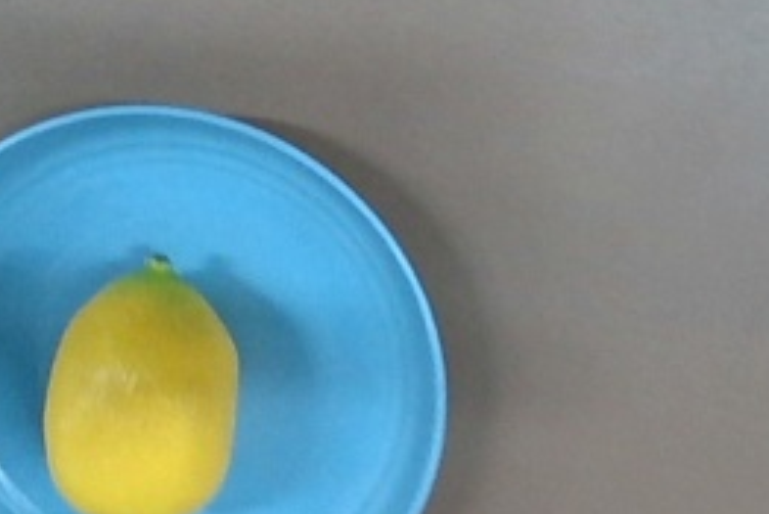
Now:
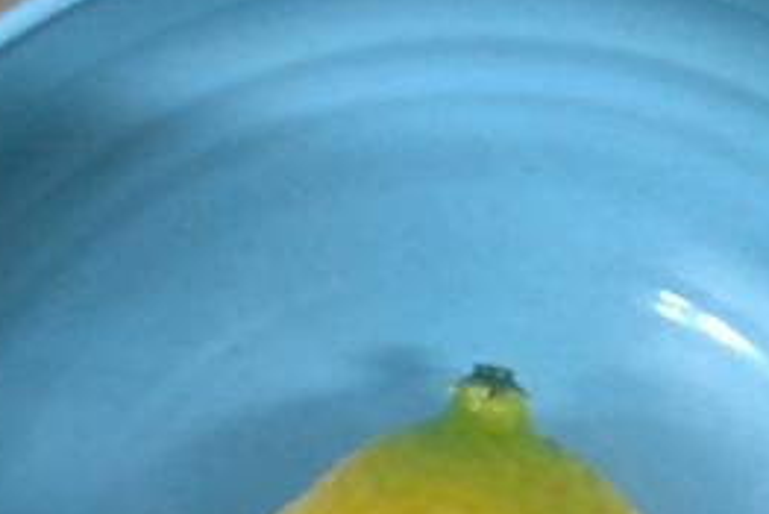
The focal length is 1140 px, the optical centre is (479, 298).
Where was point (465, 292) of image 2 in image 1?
[165, 227]
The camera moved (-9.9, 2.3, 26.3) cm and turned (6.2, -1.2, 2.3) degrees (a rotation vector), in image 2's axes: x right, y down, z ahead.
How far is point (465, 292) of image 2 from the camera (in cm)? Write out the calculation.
In image 1: (165, 227)
Lens distortion: small
Corrected for the turn = (165, 227) rotated by (-6.2, 1.2, -2.3) degrees = (191, 363)
Parallax in x = 191 - 465 = -274 px
Pixels from centre = 191 - 479 = -288 px
Depth = (focal length * move right - pixels from centre * move ahead) / parallax = (1140 * (-9.9) - (-288) * 26.3) / (-274) = (-11286 - (-7574.4)) / (-274) = -3711.6 / (-274) = 13.5 cm
